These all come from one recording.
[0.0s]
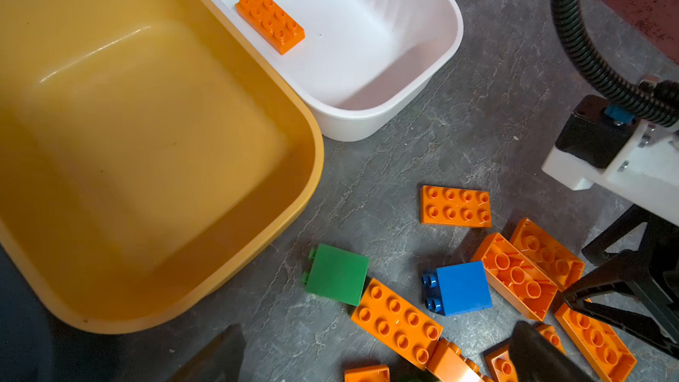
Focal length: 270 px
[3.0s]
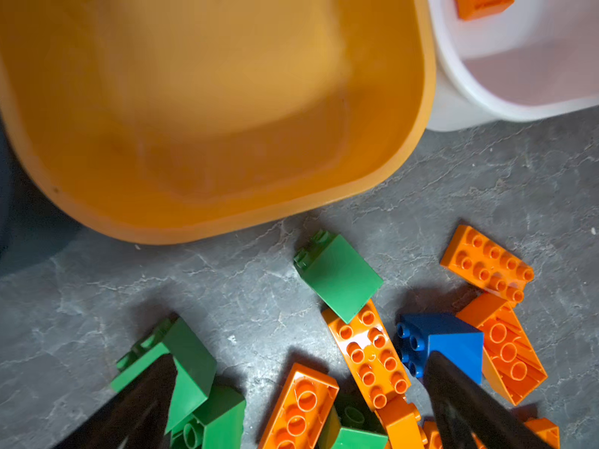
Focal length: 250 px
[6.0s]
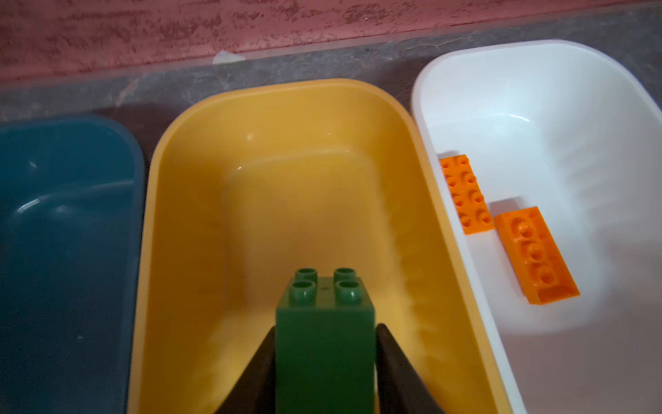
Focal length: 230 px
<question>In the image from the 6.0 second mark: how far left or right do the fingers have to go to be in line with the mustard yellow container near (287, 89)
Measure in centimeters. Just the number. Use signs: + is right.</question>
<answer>-2.6</answer>
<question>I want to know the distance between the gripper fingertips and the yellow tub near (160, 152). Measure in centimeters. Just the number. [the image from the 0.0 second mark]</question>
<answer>22.9</answer>
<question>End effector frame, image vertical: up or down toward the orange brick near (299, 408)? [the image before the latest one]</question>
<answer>down</answer>
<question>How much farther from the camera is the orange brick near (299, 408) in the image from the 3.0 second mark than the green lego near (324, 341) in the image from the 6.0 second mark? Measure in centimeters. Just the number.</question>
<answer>9.5</answer>
